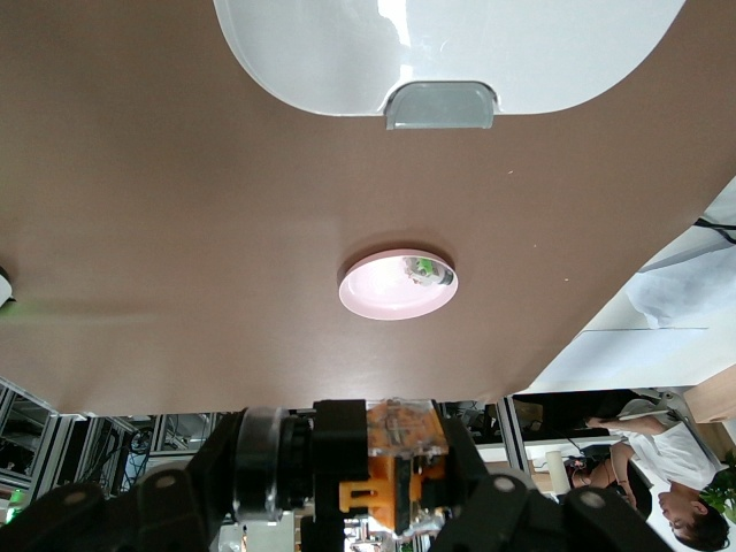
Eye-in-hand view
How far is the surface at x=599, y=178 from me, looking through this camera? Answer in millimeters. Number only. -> 531
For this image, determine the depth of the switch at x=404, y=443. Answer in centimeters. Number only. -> 13.1
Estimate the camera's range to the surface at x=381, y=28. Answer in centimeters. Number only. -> 21.6
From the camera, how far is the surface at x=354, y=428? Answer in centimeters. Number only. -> 13.4
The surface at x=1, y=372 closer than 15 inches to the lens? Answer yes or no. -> no
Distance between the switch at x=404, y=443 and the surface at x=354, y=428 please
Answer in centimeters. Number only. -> 1.5
